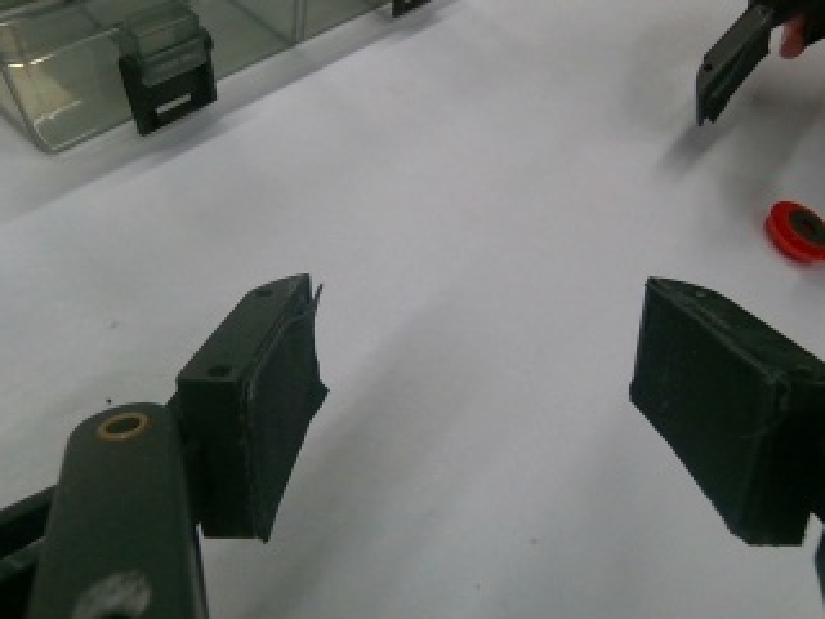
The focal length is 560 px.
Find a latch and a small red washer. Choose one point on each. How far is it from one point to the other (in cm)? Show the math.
Latch: pixel (168, 73), depth ≈ 15.7 cm
Small red washer: pixel (800, 235), depth ≈ 21.2 cm
Gap in the image plane ≈ 21.9 cm
Depth gap = 21.2 - 15.7 = 5.5 cm
Distance = √(gap in the image plane² + depth gap²) = √(21.9² + 5.5²) = 22.6 cm
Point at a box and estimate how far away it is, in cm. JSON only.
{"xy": [81, 65], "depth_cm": 14.5}
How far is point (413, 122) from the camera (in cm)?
20.5
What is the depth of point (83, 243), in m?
0.15
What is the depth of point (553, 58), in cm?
24.9
